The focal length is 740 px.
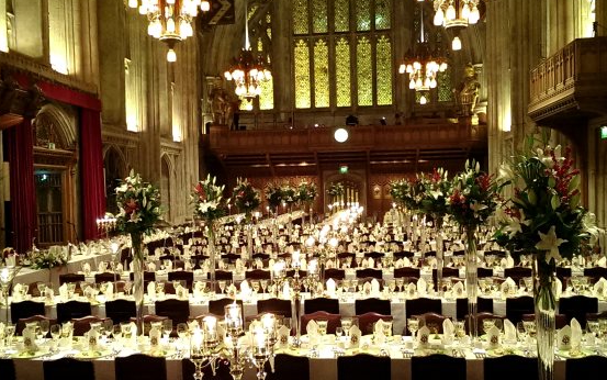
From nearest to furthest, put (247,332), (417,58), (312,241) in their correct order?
(247,332)
(312,241)
(417,58)

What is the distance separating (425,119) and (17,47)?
23191mm

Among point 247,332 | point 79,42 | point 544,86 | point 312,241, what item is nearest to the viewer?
point 247,332

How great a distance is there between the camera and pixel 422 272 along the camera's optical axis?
1260 centimetres

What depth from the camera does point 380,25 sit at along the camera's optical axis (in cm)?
3922

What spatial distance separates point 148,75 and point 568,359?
23875mm

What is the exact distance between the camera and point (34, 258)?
13.7 metres

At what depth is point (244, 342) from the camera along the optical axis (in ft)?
17.6

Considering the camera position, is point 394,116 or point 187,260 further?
point 394,116

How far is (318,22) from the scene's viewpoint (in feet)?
129

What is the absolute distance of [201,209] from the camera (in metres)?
13.1

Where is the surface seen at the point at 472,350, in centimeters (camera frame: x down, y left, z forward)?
(142, -148, 654)

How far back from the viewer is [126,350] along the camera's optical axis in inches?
265

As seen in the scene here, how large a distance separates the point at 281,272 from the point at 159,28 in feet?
22.4

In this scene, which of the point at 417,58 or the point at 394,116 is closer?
the point at 417,58

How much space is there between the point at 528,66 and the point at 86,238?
1485cm

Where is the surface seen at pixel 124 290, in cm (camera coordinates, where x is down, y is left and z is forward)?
(145, 259, 1052)

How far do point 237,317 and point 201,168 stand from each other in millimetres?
30477

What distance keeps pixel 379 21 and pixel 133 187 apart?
31786 millimetres

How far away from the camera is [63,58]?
2154 cm

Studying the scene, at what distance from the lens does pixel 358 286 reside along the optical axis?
10.3 m

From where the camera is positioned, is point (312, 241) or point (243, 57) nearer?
point (312, 241)

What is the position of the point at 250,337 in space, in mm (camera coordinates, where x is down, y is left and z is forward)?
(1125, 402, 5576)
